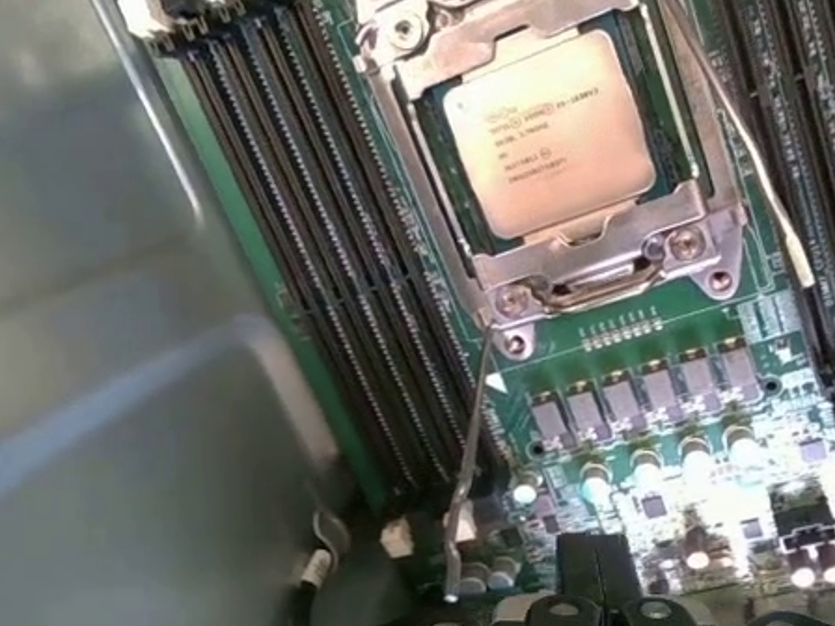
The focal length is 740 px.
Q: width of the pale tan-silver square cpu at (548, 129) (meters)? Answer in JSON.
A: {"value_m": 0.043}
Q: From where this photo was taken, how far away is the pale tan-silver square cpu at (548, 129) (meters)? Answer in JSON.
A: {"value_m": 0.170}
